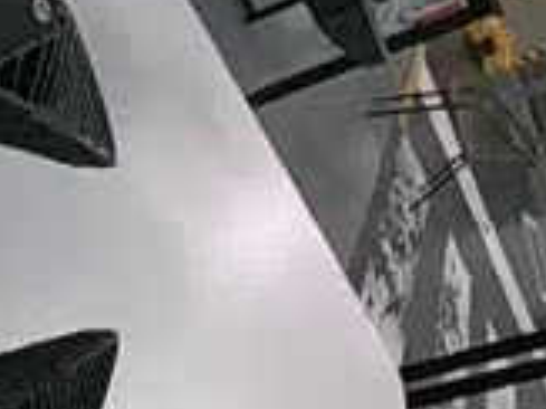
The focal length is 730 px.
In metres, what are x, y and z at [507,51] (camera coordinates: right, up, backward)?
(1.656, 1.075, -5.014)

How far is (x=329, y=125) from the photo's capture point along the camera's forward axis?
3.099 meters

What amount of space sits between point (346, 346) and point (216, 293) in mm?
184

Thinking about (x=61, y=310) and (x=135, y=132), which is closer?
(x=61, y=310)

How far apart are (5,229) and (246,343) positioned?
185mm

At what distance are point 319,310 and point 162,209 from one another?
0.190 m

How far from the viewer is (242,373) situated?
17.84 inches

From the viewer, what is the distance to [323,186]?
285.5cm

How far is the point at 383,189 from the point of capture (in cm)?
349.4

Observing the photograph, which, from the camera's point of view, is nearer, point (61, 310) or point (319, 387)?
point (61, 310)

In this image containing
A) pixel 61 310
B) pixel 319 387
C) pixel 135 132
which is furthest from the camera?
pixel 319 387

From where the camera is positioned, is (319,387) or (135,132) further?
(319,387)

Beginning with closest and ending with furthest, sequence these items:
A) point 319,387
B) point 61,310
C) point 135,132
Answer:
1. point 61,310
2. point 135,132
3. point 319,387

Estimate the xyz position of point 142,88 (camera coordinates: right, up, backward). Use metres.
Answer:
(-0.077, 0.070, -0.461)

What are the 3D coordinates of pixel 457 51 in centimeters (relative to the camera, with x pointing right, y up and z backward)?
(137.7, 113.2, -534.2)

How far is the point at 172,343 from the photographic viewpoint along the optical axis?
401 mm

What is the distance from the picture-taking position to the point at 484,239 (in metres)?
5.219

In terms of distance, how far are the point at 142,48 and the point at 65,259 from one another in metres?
0.171

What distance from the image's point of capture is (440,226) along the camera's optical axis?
422.6 cm

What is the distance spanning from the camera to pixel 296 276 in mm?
558

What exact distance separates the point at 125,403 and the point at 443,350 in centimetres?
341.6

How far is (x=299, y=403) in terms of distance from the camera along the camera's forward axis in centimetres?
50.1

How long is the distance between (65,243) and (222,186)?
16.5 cm
